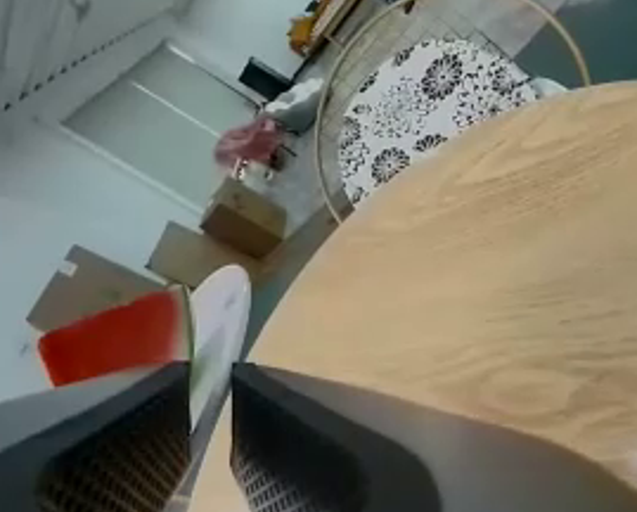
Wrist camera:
### Check if the watermelon at x=103, y=342 is closer to camera than point x=13, y=271. (Y/N)
Y

### Using depth, how far is the watermelon at x=103, y=342 from point x=309, y=271?
32 cm

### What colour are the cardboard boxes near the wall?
The cardboard boxes are brown.

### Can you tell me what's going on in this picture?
A gripper holds the edge of a white plate with a red watermelon slice beside it, next to a round wooden table in a room with cardboard boxes and a chair with a black-and-white floral pattern.

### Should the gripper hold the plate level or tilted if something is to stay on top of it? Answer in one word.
Level

